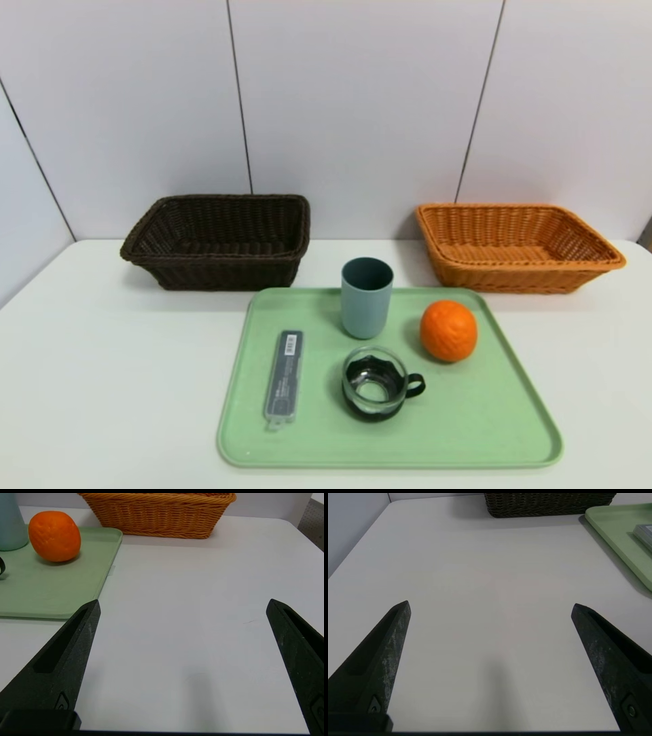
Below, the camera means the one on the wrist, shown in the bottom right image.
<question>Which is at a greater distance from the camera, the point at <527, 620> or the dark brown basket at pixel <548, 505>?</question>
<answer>dark brown basket at pixel <548, 505></answer>
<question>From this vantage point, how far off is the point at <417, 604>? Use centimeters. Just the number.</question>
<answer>26.2</answer>
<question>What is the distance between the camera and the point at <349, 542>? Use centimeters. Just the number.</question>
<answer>38.6</answer>
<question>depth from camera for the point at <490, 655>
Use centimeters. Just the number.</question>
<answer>21.0</answer>
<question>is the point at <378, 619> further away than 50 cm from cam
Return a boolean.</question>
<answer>False</answer>
